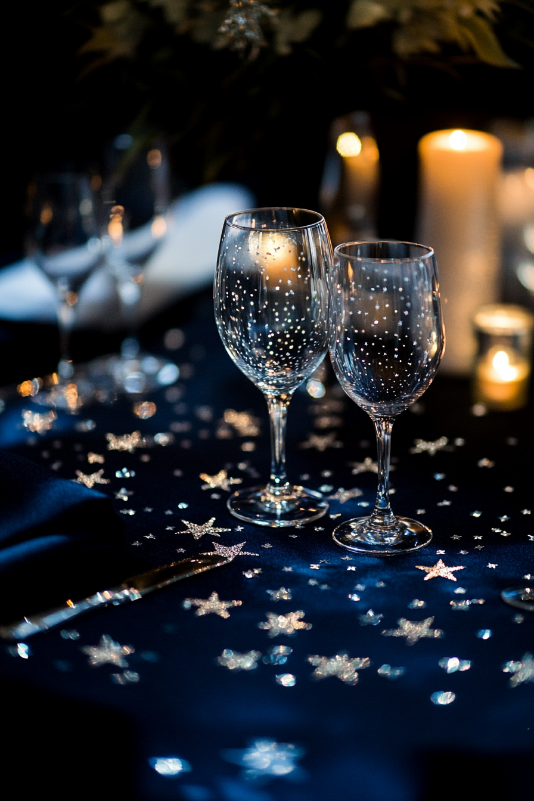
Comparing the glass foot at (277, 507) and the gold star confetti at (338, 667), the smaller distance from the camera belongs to the gold star confetti.
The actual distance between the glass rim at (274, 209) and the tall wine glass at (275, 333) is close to 8.6 centimeters.
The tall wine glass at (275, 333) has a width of 6.5 centimeters.
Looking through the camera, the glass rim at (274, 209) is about 87.6 centimeters away.
